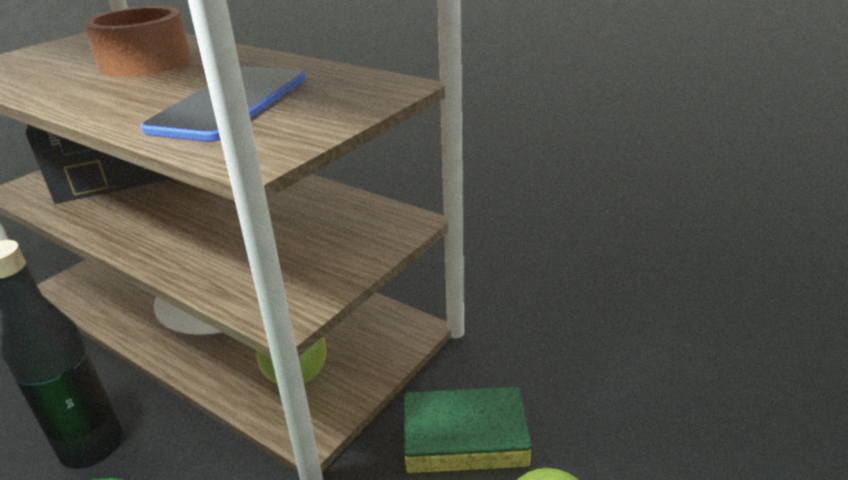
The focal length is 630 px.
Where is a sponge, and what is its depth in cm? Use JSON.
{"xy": [465, 430], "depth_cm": 58.8}
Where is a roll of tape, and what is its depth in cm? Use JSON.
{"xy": [138, 40], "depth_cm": 62.5}
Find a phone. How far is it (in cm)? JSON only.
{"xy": [200, 112], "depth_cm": 52.4}
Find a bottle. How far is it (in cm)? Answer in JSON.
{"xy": [53, 368], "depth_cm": 54.3}
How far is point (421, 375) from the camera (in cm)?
69.0
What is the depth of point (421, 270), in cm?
85.6
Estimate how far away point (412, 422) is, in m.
0.598
